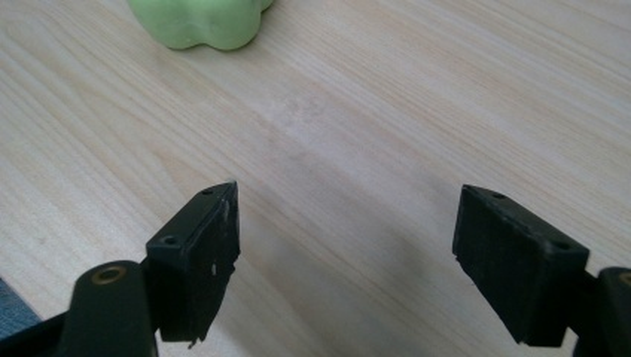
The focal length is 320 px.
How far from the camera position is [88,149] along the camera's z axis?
13.2 centimetres

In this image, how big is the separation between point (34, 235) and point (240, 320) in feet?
0.277

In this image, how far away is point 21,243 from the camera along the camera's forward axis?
12.0 cm

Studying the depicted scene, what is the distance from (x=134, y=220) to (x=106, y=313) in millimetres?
80

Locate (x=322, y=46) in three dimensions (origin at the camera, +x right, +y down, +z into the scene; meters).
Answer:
(0.003, -0.061, 0.151)

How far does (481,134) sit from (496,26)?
0.061 metres

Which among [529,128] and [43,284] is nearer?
[43,284]

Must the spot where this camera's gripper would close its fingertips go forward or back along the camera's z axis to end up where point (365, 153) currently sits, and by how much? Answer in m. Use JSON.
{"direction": "forward", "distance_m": 0.021}

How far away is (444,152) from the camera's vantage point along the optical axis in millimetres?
135

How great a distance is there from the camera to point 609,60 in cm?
15.1

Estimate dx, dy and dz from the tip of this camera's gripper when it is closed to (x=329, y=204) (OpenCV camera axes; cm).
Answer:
(-0.3, 0.4, 1.4)

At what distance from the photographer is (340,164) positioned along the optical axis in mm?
132

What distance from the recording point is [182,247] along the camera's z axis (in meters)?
0.061

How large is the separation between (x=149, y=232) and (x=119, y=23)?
0.341 ft

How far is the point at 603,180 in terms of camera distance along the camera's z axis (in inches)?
5.20

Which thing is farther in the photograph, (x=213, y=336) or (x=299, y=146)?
(x=299, y=146)

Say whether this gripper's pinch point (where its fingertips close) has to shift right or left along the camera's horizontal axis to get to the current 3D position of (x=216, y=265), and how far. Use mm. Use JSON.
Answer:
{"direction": "left", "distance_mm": 32}

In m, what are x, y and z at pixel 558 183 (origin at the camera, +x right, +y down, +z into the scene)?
(0.100, 0.002, 0.131)

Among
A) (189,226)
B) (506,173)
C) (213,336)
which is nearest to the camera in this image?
(189,226)

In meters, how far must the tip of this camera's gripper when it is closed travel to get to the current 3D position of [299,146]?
0.033

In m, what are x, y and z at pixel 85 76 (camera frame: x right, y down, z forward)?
(-0.102, -0.045, 0.143)

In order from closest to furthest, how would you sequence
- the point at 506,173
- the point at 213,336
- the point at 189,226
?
the point at 189,226
the point at 213,336
the point at 506,173

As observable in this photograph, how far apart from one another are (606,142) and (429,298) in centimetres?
10.4

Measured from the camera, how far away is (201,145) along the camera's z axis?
0.134m

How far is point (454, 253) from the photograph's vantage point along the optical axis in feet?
0.387

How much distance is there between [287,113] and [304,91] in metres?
0.013

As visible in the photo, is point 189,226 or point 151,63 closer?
point 189,226
